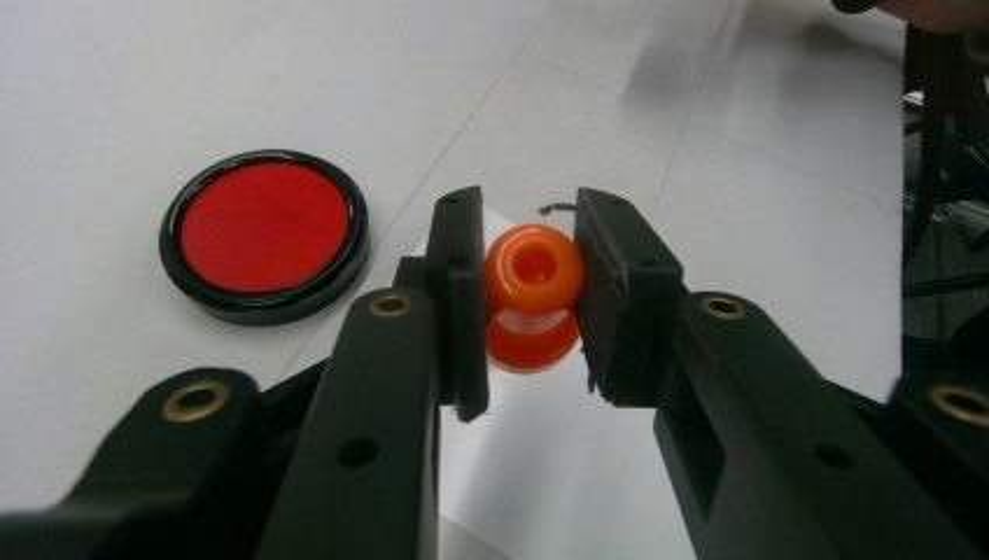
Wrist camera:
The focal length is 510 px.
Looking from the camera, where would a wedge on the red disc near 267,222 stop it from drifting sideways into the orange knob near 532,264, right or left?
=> right
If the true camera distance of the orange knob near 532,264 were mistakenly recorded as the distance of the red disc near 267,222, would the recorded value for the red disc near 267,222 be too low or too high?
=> too low
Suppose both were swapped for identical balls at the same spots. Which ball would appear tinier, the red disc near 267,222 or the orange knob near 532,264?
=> the red disc
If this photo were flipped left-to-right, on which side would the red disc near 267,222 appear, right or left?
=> right
